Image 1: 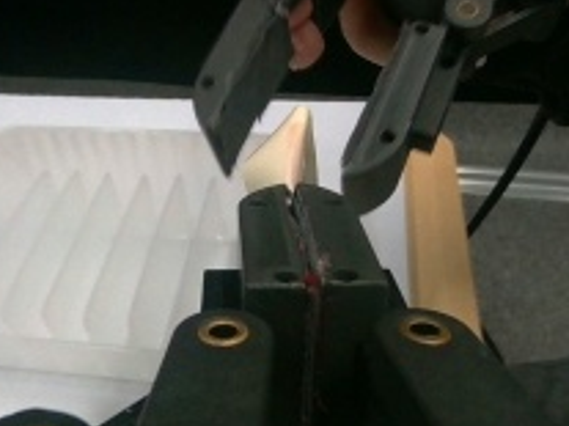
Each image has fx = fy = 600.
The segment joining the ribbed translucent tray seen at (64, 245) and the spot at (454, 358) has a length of 34 cm.
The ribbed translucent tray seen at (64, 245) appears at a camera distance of 37 cm.
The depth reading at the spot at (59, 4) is 128 cm.
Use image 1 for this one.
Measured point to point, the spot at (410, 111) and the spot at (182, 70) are 130 cm apart.
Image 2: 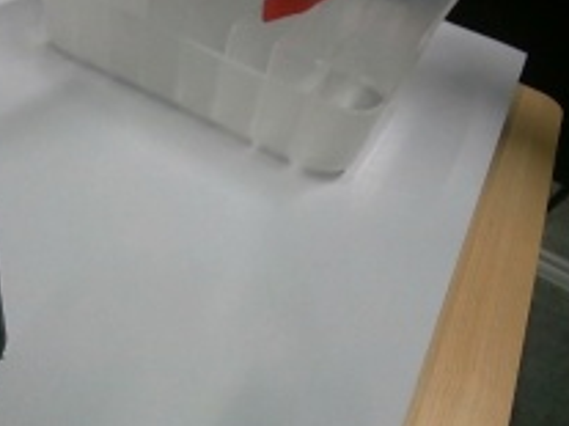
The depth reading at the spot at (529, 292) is 35 cm.
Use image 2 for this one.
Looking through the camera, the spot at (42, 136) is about 31 cm away.
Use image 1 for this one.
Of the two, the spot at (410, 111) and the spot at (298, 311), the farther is the spot at (410, 111).
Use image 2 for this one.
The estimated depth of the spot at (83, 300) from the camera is 24 cm.
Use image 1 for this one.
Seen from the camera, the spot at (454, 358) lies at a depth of 7 cm.
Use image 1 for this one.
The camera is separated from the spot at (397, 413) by 7 cm.
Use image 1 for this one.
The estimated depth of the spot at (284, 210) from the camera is 10 cm.
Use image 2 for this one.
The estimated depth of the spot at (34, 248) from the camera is 26 cm.
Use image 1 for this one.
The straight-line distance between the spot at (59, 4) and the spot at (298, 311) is 139 cm.
